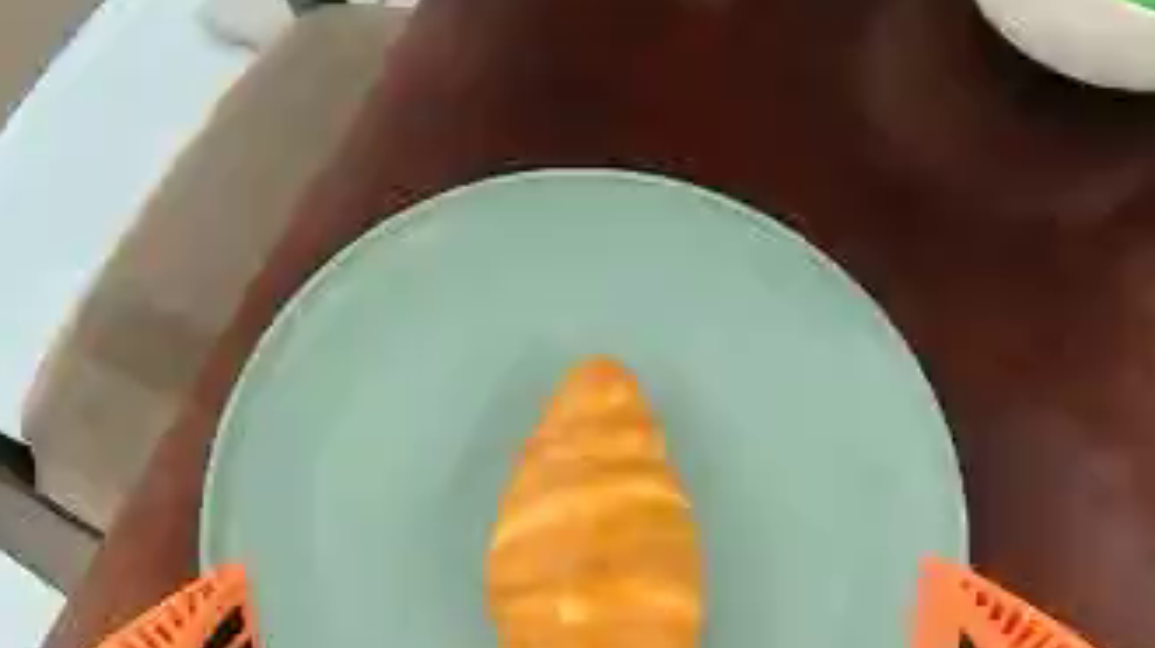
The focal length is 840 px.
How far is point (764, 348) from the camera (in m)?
0.32
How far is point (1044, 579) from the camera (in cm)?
30.1
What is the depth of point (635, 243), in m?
0.33
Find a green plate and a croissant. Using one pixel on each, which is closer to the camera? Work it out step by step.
Green plate: at (386, 401), depth ≈ 30.7 cm
Croissant: at (596, 548), depth ≈ 25.1 cm
Depths: 25.1 < 30.7
Answer: croissant
